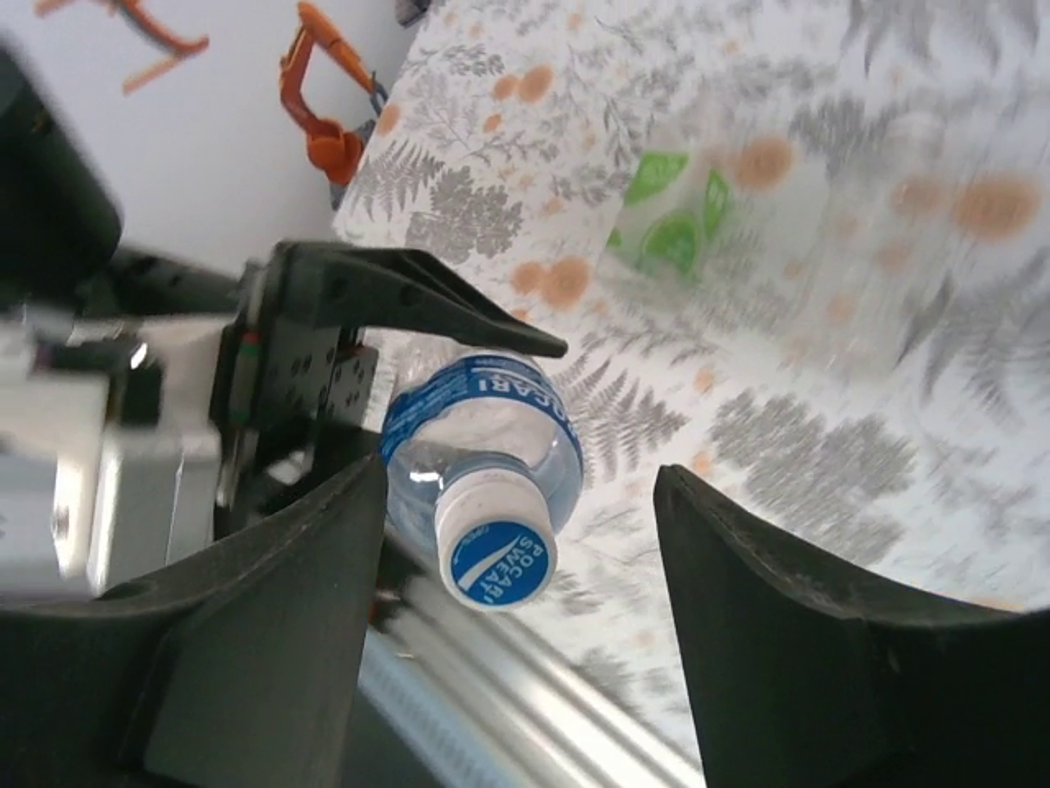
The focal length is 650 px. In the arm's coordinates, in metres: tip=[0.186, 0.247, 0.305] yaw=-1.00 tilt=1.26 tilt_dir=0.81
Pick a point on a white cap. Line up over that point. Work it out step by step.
White cap: pixel (497, 539)
Going straight down, the gripper lands at: (831, 548)
Error right in the image ≈ -0.010 m
Error up in the image ≈ -0.014 m
Image right, in the arm's axes = (cos(yaw), sin(yaw)) = (cos(-1.00), sin(-1.00)) = (0.540, -0.841)
Image up, in the arm's axes = (-sin(yaw), cos(yaw)) = (0.841, 0.540)
Move = error right × image right + error up × image up = -0.010 × (0.540, -0.841) + (-0.014) × (0.841, 0.540) = (-0.017, 0.001) m
New position = tip + move = (0.186, 0.247) + (-0.017, 0.001) = (0.169, 0.248) m
Length of the move = √((-0.017)² + 0.001²) = 0.017 m
Already lined up (within 0.02 m)? 0.017 < 0.02, so yes
